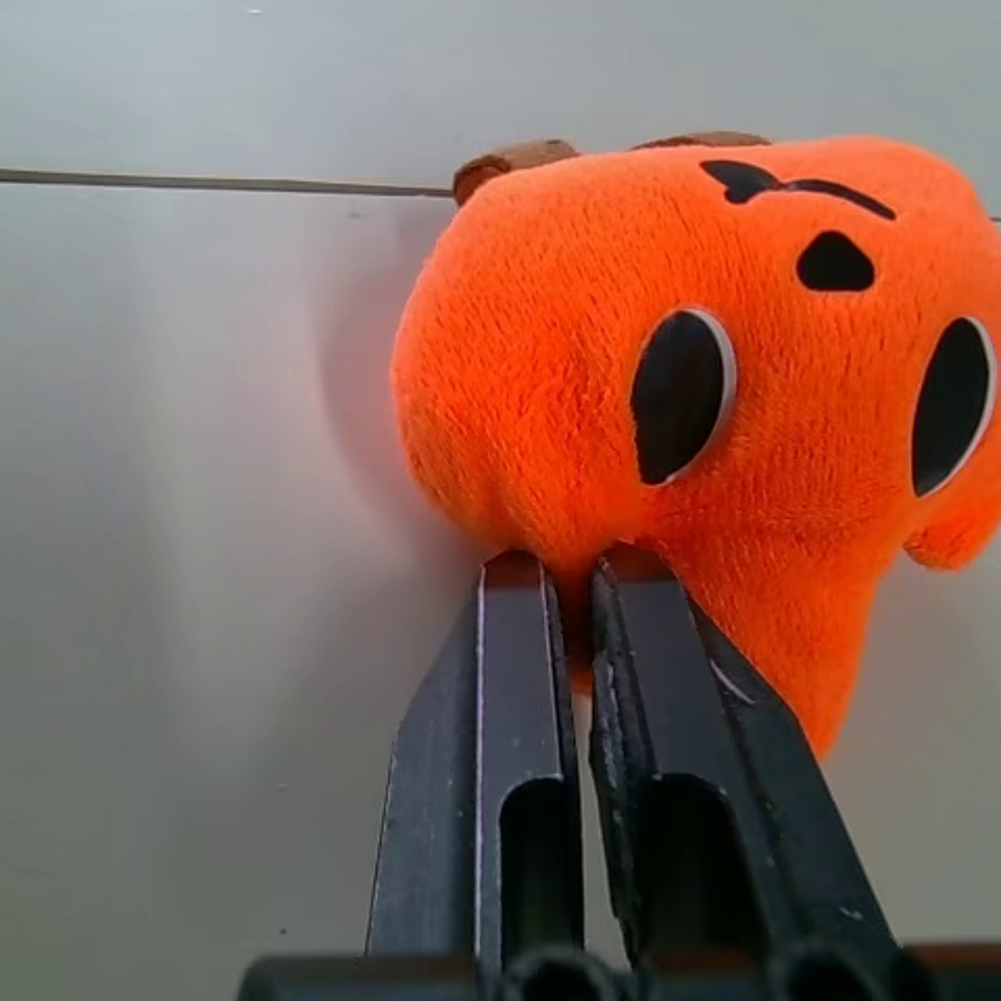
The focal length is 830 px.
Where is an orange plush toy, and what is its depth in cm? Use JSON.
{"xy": [743, 355], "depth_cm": 9.6}
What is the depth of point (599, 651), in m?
0.088
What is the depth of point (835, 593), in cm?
10.5
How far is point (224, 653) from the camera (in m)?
0.101
